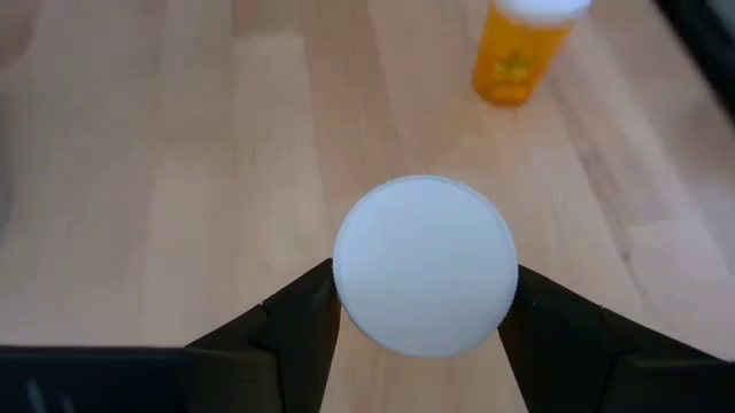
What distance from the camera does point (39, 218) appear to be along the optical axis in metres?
0.199

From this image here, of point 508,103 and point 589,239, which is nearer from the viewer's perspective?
point 589,239

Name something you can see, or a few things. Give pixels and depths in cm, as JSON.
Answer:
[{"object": "white cap", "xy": [425, 281], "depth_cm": 8.9}]

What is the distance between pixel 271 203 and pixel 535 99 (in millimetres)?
164

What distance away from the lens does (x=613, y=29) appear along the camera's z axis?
0.239 meters

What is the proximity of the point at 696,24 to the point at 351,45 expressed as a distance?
214 millimetres

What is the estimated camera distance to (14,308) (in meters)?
0.181

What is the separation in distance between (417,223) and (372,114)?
0.139m

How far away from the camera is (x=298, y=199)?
0.653ft

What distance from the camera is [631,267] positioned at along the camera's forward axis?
0.588ft

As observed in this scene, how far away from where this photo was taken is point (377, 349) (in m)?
0.169

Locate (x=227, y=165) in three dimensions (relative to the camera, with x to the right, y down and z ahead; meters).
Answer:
(-0.080, -0.025, 0.208)

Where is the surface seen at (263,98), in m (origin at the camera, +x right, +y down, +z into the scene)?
(-0.066, -0.069, 0.226)

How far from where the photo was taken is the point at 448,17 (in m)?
0.247

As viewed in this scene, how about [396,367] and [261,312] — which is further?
[396,367]

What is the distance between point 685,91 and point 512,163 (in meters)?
0.118

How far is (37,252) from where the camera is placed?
0.192 metres
